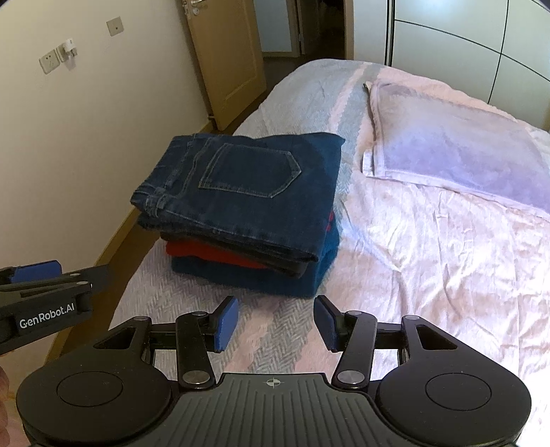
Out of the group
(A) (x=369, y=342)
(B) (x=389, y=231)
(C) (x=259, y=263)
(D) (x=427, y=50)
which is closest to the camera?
(A) (x=369, y=342)

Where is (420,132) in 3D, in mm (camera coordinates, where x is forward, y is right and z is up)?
(540, 354, 228)

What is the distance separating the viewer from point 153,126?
4.052 ft

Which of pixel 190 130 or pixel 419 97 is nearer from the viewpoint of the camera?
pixel 419 97

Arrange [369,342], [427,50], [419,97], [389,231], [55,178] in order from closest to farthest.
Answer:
[369,342] → [389,231] → [419,97] → [55,178] → [427,50]

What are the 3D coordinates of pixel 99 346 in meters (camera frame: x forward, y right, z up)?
(0.061, -0.055, -0.037)

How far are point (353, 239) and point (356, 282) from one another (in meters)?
0.093

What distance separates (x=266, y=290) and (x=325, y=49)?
3.079m

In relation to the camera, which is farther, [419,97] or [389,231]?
[419,97]

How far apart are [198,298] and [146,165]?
3.833ft

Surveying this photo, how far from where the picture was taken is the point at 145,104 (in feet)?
3.699

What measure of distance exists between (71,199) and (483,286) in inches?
58.36

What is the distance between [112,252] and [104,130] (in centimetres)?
66.9

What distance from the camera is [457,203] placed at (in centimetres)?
50.2

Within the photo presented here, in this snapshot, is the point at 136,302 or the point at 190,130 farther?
the point at 190,130

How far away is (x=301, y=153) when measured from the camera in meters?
0.379

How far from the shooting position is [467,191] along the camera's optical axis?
517mm

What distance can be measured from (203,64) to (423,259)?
4.722 feet

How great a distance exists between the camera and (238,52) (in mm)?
1425

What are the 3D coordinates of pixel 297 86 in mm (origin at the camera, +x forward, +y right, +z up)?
(799, 77, 468)

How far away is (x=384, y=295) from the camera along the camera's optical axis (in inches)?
15.64

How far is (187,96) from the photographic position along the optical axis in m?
1.344

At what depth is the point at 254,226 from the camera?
0.320 meters
